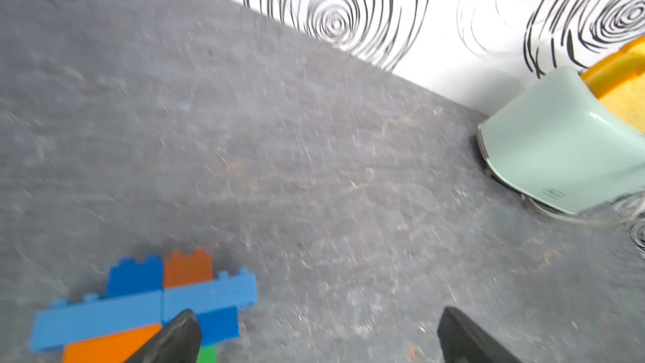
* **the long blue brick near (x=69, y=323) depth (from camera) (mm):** 155
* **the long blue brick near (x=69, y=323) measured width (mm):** 26
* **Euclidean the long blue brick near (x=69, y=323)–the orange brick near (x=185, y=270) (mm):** 65
